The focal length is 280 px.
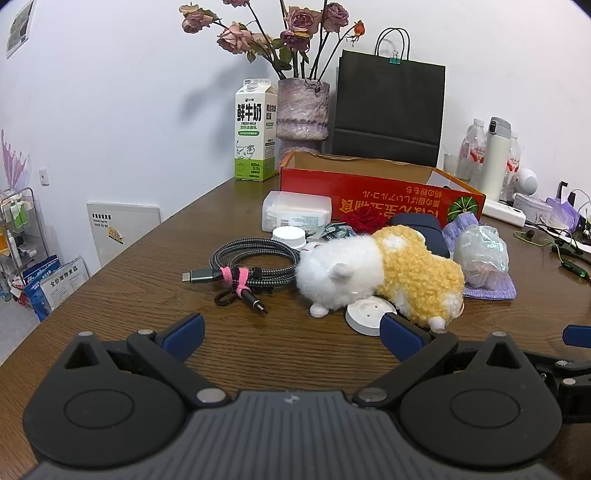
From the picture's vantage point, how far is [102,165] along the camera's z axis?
85.6 centimetres

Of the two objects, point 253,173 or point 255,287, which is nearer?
point 255,287

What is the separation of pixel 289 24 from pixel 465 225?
1.595 ft

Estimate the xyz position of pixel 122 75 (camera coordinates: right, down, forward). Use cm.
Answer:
(-60.2, -60.6, 69.3)

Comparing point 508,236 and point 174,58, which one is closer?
point 508,236

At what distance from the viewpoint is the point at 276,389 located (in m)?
0.148

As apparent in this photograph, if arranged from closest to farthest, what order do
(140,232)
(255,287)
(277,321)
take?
(277,321) < (255,287) < (140,232)

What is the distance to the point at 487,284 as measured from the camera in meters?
0.229

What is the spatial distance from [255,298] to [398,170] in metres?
0.495

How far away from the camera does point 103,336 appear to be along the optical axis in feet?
0.549

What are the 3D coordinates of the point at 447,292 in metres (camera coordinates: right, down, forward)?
(0.110, 0.032, 0.173)

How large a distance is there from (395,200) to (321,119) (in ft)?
1.065

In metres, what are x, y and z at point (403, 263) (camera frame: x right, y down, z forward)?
(0.083, 0.012, 0.197)

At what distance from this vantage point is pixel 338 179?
14.51 inches

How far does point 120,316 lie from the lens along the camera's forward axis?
19.0cm

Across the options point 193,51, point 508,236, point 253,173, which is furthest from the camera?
point 193,51

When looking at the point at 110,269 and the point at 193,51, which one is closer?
the point at 110,269

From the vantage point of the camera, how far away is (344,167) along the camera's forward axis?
57.9cm

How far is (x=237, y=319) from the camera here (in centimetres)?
20.4

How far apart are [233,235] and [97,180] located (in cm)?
94.1

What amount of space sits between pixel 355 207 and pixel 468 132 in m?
0.533

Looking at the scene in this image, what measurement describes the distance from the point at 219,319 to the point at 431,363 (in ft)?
0.540

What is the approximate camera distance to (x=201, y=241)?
1.055 ft
